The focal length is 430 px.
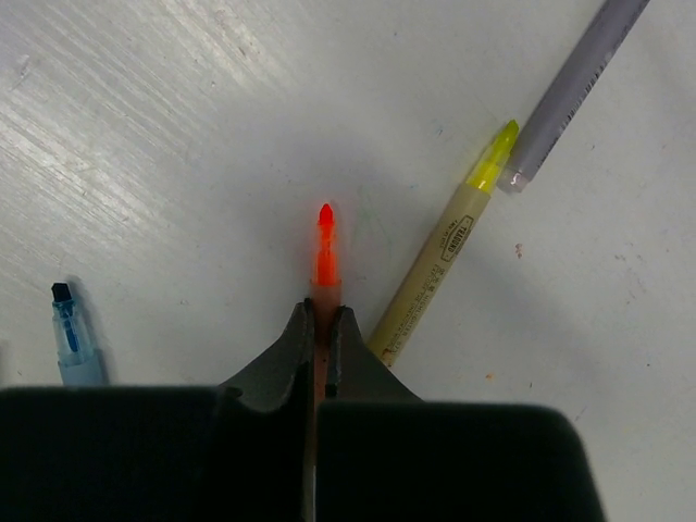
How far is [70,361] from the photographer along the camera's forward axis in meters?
0.135

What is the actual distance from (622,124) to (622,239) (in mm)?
46

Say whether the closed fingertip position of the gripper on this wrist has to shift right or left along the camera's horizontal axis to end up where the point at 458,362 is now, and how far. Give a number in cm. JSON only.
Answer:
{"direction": "right", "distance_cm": 5.2}

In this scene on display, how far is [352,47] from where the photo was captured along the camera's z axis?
0.130m

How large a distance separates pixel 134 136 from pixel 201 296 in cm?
5.4

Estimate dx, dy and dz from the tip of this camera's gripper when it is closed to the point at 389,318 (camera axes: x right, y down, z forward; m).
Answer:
(0.022, 0.002, 0.009)

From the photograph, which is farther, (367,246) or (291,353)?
(367,246)

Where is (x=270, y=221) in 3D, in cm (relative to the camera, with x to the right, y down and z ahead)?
(-2.5, -1.4, 14.1)

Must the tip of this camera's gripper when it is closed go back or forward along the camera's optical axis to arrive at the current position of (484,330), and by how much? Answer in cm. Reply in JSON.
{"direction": "forward", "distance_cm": 2.4}

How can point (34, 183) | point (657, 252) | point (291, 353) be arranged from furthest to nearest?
point (657, 252), point (34, 183), point (291, 353)

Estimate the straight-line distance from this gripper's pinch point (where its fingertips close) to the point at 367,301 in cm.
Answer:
1.6

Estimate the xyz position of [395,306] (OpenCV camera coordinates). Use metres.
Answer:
(0.018, 0.016, 0.158)

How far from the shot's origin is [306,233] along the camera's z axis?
14.5 centimetres

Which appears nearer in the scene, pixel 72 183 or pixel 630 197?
pixel 72 183

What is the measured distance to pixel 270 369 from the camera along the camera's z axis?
8.8 centimetres

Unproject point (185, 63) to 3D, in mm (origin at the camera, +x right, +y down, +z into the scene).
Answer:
(-46, -58, 122)

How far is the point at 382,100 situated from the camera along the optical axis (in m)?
0.137

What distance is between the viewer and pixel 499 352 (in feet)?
0.585

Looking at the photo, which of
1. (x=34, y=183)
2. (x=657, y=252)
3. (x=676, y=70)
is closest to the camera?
(x=34, y=183)

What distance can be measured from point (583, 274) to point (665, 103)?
7.0cm

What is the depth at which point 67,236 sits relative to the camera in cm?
12.9

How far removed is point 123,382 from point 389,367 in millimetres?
96

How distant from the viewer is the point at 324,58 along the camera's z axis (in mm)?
129

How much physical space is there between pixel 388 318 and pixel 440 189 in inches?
1.98

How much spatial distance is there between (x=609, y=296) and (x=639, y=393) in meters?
0.062

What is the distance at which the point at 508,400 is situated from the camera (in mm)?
187

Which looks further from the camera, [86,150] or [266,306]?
[266,306]
